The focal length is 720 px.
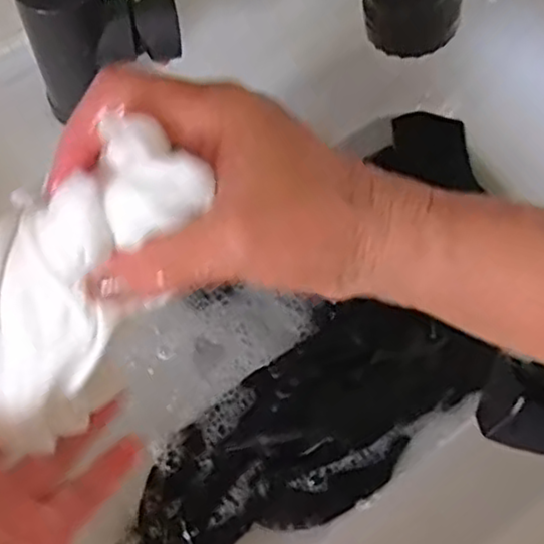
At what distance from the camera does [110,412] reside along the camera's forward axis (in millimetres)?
488

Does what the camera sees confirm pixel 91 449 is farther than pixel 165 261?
Yes

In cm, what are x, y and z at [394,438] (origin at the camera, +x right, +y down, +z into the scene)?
(8.1, 11.0, 49.4)

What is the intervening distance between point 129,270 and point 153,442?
0.888 ft

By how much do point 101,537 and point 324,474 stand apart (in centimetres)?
14.7

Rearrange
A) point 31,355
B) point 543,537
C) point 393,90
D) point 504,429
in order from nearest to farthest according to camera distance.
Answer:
point 31,355, point 504,429, point 543,537, point 393,90

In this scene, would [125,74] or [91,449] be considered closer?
[125,74]

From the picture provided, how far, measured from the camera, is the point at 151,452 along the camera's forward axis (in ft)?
1.581

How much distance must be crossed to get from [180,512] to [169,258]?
0.910ft

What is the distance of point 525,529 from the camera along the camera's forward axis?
458 mm

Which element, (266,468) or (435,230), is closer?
(435,230)

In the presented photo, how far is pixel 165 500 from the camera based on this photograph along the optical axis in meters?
0.467

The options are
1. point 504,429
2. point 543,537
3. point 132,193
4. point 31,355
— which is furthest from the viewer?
point 543,537

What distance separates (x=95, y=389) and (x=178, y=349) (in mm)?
63

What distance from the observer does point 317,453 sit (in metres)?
0.481

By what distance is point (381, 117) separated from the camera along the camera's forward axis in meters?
0.596

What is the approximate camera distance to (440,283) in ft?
0.846

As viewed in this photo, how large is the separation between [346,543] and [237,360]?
0.447ft

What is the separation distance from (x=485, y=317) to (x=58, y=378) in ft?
0.515

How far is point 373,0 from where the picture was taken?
1.197 feet

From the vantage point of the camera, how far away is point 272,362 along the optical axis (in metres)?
0.511

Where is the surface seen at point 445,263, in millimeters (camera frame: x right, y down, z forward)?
(58, -3, 249)

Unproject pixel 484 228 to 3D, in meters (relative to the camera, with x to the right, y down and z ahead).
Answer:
(0.070, -0.015, 0.247)
